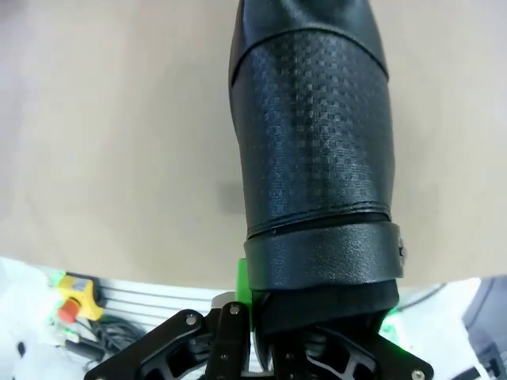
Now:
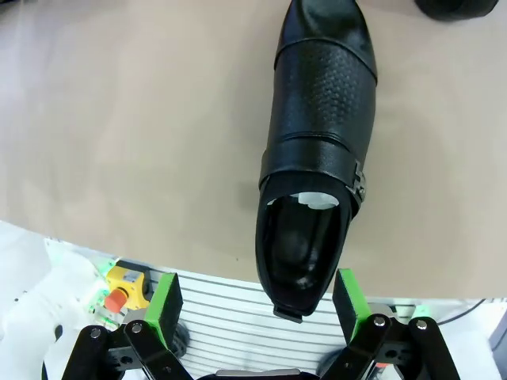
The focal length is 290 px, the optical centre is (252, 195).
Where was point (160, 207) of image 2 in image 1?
[78, 216]
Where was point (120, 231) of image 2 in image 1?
[50, 244]
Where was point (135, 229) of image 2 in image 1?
[61, 241]
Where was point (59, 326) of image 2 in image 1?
[21, 343]
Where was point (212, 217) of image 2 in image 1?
[129, 222]
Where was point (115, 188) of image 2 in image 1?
[36, 200]
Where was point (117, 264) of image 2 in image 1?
[66, 274]
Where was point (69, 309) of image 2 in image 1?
[28, 324]
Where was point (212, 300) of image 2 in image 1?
[164, 301]
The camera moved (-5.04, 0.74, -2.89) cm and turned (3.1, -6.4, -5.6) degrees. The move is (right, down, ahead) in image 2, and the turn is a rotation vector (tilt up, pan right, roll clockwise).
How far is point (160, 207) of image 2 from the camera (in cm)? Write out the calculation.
In image 1: (78, 216)
Lens distortion: too large to triangulate
Estimated depth: about 31.2 cm
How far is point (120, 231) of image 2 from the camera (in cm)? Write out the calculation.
In image 1: (50, 244)
Lens distortion: too large to triangulate
Estimated depth: about 33.9 cm
